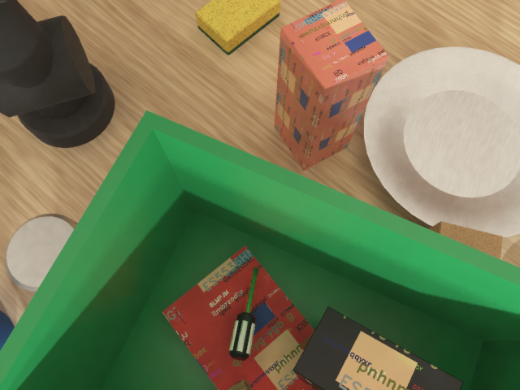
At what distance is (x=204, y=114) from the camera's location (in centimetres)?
56.5

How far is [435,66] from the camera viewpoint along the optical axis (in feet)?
1.873

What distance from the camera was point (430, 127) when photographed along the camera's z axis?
555mm

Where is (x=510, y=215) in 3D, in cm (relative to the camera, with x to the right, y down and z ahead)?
(29.5, 2.4, 50.7)

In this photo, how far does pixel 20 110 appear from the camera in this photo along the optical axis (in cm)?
47.1

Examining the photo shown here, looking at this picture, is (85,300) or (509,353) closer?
(85,300)

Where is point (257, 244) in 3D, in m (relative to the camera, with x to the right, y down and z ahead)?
(-0.003, 0.059, 0.508)

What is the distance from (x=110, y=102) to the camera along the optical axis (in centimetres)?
54.6

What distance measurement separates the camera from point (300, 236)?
41.3 cm

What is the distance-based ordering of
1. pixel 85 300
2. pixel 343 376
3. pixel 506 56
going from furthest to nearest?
pixel 506 56, pixel 343 376, pixel 85 300

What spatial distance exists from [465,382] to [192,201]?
35.5cm

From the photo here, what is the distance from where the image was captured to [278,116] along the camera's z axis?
52.0cm

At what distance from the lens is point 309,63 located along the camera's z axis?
36.8cm

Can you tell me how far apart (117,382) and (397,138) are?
0.435 m

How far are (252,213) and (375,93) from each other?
0.256 meters

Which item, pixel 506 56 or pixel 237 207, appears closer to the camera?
pixel 237 207

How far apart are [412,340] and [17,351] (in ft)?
1.264
